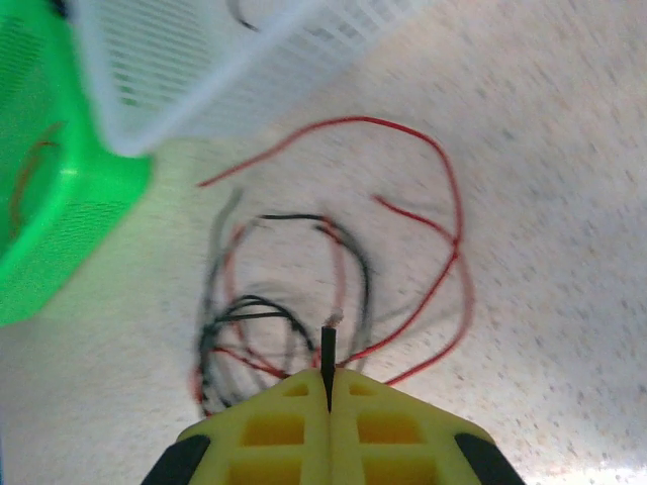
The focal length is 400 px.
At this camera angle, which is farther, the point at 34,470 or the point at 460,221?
the point at 34,470

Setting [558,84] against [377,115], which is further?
[377,115]

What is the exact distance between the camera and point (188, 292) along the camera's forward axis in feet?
1.16

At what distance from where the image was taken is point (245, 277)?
0.32 m

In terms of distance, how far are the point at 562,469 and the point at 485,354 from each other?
65 millimetres

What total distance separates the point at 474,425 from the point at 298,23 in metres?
0.18

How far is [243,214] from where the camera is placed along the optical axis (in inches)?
12.81

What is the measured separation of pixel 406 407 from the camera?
72 millimetres

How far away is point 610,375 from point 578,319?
0.095 ft

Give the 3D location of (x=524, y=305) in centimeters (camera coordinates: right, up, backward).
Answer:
(10.8, -3.2, -21.4)

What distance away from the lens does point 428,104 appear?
24.9 centimetres

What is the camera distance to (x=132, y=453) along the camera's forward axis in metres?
0.38

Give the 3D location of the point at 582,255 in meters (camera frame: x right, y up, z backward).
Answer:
(0.132, -0.004, -0.201)

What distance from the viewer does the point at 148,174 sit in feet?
1.25

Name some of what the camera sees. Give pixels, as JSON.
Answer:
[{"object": "black cable", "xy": [327, 354]}]

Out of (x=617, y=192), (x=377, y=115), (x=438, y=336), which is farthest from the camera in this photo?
(x=377, y=115)

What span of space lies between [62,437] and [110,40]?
1.416ft

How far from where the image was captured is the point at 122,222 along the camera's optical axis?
0.41 metres
